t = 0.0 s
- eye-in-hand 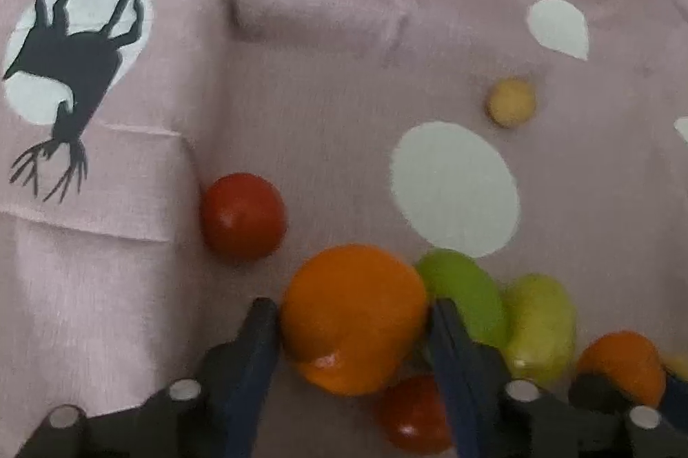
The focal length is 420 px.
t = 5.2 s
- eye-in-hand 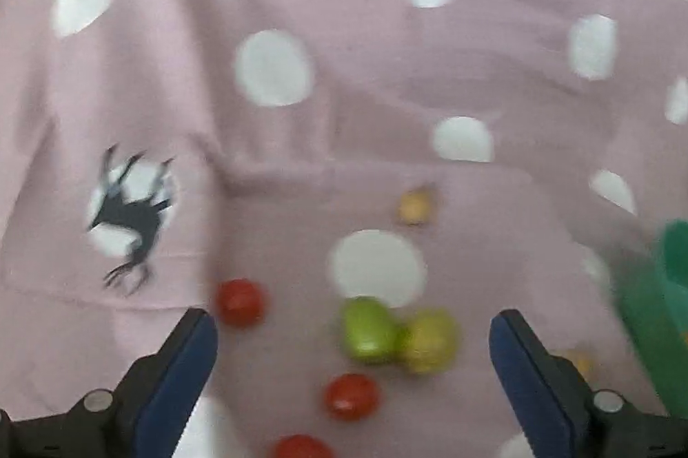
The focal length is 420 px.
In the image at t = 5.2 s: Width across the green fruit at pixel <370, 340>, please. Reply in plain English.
That'd be about 35mm.
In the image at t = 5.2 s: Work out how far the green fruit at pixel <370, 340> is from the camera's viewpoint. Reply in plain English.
Around 229mm.
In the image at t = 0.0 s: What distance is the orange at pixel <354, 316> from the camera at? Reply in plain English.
99mm or so.
